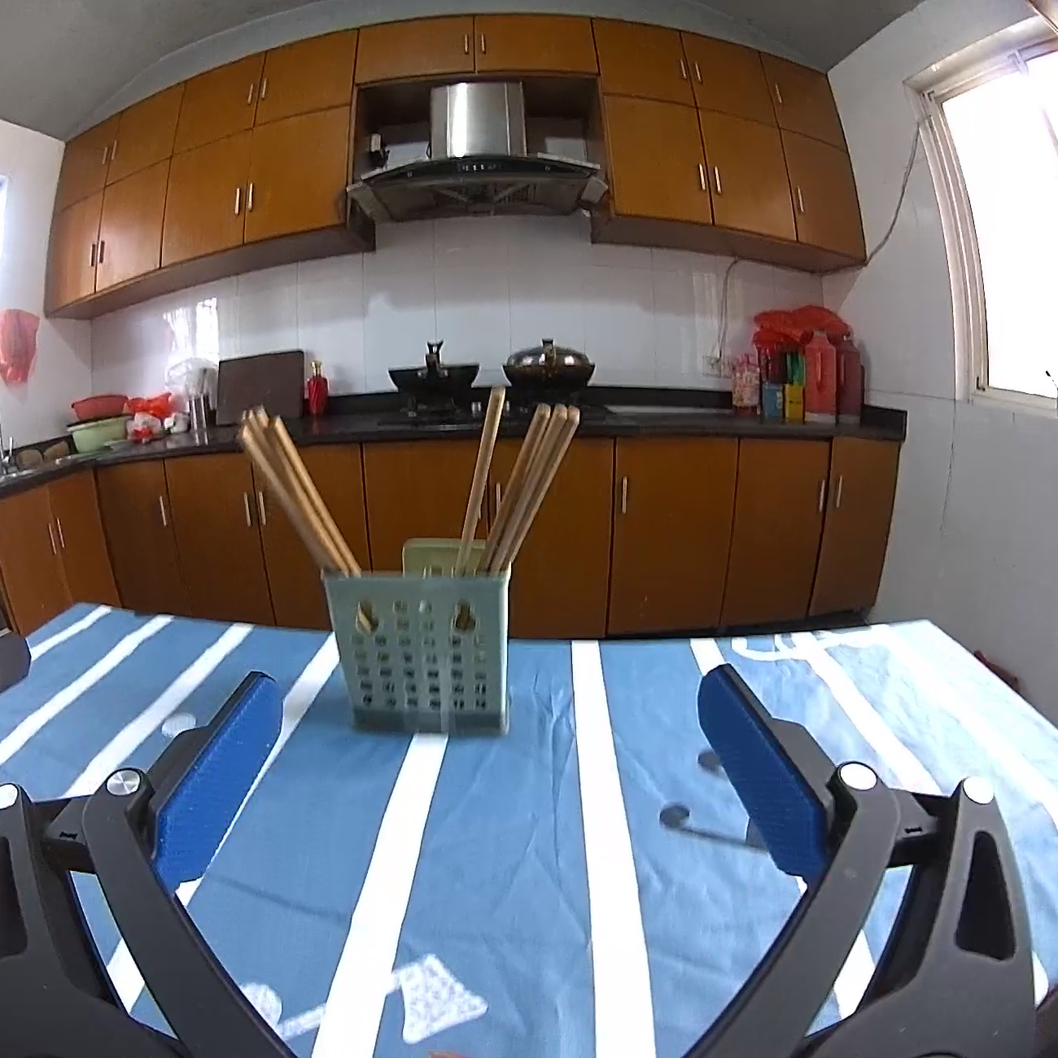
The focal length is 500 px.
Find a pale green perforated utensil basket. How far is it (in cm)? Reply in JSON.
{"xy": [421, 633], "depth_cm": 35.2}
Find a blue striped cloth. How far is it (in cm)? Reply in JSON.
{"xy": [395, 894], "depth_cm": 23.0}
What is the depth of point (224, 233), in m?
1.44
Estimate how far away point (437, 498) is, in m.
1.50
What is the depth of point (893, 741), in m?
0.30
